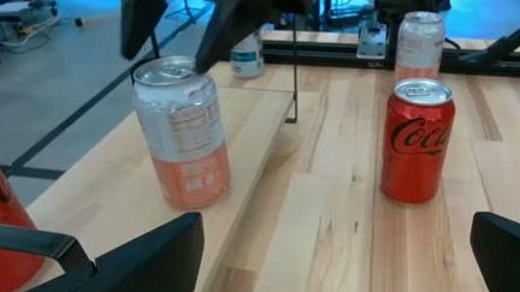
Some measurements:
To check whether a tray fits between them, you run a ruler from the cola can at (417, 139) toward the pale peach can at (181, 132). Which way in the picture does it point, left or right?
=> left
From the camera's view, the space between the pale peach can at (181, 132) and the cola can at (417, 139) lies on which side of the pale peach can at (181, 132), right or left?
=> right
